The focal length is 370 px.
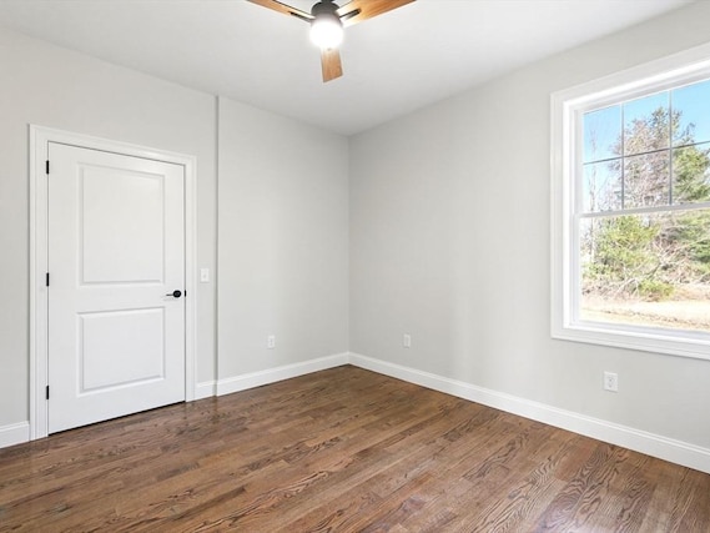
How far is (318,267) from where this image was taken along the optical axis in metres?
4.18

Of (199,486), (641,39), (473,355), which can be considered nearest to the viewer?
(199,486)

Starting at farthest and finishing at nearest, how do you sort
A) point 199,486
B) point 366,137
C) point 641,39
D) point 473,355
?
1. point 366,137
2. point 473,355
3. point 641,39
4. point 199,486

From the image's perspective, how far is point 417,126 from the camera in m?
3.70

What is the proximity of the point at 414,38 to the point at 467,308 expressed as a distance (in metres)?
2.16

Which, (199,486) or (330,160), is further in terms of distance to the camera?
(330,160)

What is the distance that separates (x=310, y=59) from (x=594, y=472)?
330 cm

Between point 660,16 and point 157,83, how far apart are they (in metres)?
3.58

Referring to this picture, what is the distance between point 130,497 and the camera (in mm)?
1896

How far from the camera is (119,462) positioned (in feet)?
7.30

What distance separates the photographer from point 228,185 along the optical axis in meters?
3.44

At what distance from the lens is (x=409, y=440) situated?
2542 millimetres

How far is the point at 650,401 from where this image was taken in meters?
2.35

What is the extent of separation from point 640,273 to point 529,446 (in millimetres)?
1374

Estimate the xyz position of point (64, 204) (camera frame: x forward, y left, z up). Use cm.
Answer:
(260, 208, 45)

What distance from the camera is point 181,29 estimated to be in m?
2.39

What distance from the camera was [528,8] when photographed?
2222 millimetres

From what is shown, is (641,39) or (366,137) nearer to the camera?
(641,39)

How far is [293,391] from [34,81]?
10.1ft

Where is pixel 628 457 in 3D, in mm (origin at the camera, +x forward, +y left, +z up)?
(2317, -1695, -1185)

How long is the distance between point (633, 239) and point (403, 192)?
1986 millimetres

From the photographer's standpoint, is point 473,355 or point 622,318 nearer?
point 622,318

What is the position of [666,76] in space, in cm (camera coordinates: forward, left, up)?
(234, -195, 119)
